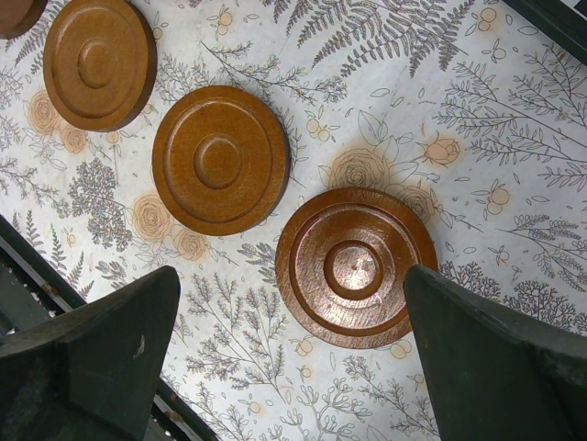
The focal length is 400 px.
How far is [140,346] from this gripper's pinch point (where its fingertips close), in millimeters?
59

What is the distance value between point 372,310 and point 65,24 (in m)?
0.34

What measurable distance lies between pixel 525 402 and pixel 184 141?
0.28 meters

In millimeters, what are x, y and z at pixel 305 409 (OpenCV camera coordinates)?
(9, 142, 296)

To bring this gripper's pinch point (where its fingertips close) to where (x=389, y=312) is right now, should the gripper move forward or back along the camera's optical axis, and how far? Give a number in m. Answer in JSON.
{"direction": "forward", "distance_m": 0.112}

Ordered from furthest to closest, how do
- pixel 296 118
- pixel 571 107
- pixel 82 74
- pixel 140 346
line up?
pixel 82 74 → pixel 296 118 → pixel 571 107 → pixel 140 346

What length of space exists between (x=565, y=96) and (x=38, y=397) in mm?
277

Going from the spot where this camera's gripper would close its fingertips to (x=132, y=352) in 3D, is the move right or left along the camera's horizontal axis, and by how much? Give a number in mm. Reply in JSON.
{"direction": "left", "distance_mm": 43}

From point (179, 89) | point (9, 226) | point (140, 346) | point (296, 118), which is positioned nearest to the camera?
point (140, 346)

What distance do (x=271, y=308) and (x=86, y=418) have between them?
0.22 m

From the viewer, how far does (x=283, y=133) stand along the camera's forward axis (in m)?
0.28

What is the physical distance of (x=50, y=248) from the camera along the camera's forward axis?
1.202ft

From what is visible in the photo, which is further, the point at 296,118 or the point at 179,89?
the point at 179,89

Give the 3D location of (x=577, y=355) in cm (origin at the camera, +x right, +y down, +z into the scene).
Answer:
(4.7, 2.2, 6.4)

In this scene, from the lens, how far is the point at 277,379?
0.30 metres

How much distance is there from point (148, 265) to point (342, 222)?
0.17 metres

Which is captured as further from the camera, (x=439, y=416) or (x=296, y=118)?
(x=296, y=118)

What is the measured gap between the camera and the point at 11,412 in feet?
0.20

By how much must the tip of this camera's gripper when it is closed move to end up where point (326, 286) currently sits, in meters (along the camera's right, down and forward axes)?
(0.024, 0.025, 0.125)

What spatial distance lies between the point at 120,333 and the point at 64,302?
327mm

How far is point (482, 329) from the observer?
8.8 centimetres

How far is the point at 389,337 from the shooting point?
0.859 ft

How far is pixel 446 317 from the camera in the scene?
0.11m

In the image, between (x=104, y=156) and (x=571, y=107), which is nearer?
(x=571, y=107)

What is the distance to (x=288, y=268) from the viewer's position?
280 millimetres

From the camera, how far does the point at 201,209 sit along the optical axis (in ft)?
0.99

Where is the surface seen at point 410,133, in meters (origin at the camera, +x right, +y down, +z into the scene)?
(0.076, -0.056, 0.257)
